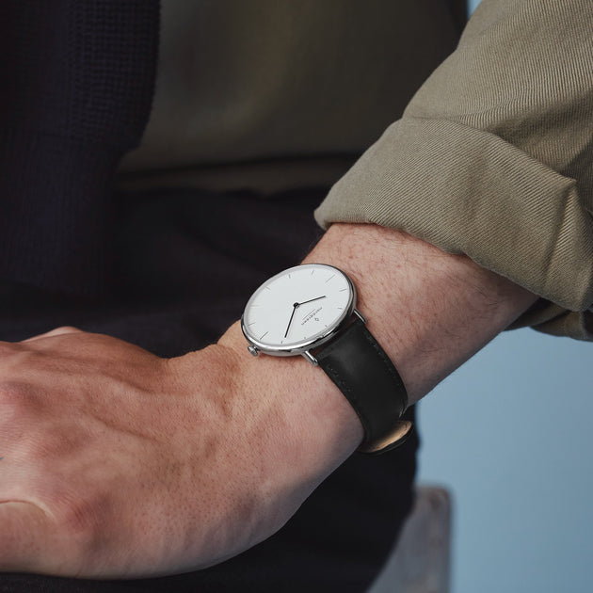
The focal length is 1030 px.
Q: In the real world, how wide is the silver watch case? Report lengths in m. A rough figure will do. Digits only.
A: 0.04
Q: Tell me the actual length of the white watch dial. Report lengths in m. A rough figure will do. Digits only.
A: 0.04
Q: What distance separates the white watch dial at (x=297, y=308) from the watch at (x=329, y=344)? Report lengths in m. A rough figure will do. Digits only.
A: 0.02
